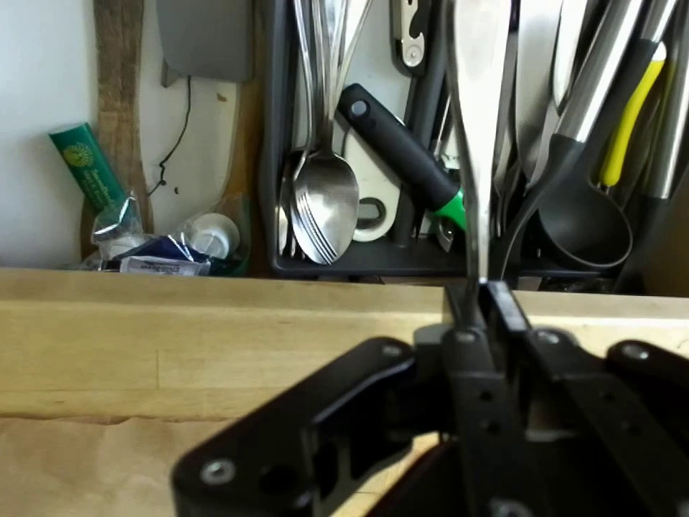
Of the black ladle at (583, 234) and the surface at (39, 108), the camera is farther from the black ladle at (583, 234).
Comparing the silver spoon at (477, 87) with the grey cutlery tray at (374, 261), the nearer to the camera is the silver spoon.
The estimated depth of the surface at (54, 132) from the camera is thirty-five centimetres.
From the viewpoint of this photo, the surface at (680, 148) is forty centimetres away.
